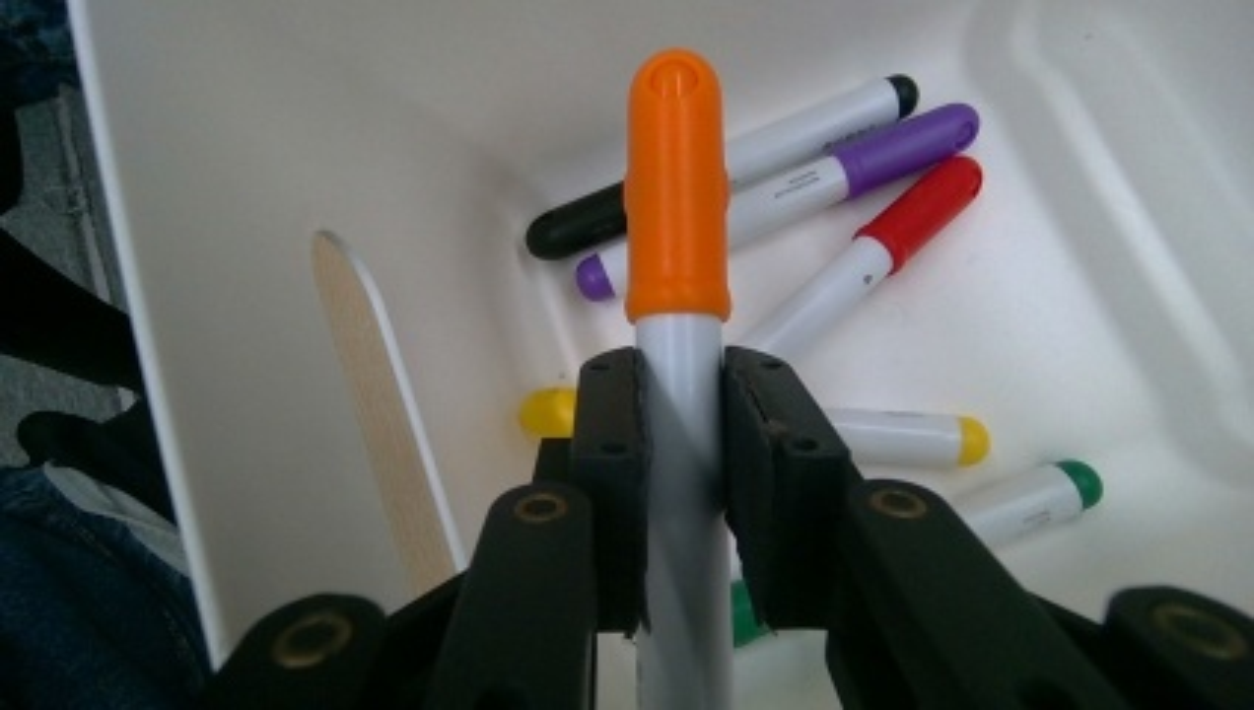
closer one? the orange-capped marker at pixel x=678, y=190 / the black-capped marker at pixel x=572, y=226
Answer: the orange-capped marker
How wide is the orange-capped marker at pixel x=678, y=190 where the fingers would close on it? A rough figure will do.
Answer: approximately 17 millimetres
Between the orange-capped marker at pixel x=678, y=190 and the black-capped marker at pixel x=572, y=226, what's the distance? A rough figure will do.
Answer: approximately 103 millimetres
